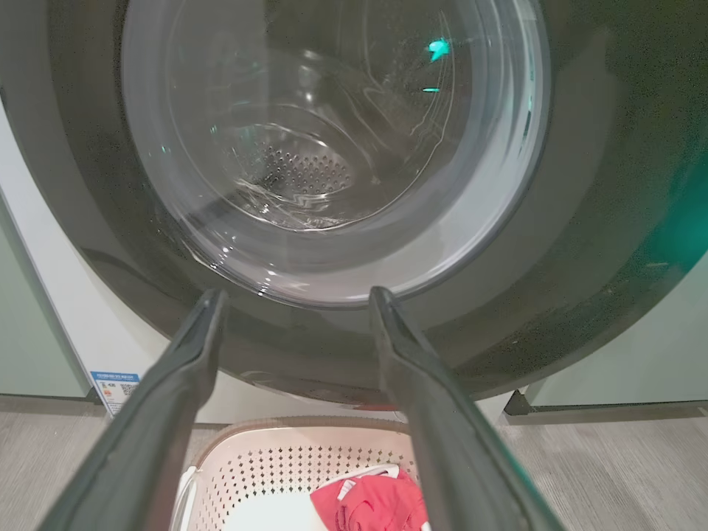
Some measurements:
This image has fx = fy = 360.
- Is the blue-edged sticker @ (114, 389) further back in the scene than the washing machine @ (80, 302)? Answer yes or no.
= Yes
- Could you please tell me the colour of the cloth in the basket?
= The cloth in the basket is pinkish red.
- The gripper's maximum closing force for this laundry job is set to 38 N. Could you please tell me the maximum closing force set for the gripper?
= The maximum closing force is set to 38 N.
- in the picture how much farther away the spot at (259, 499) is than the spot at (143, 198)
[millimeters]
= 173
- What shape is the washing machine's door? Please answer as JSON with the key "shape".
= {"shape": "round"}
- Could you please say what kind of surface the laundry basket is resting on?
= A grey wood-look floor
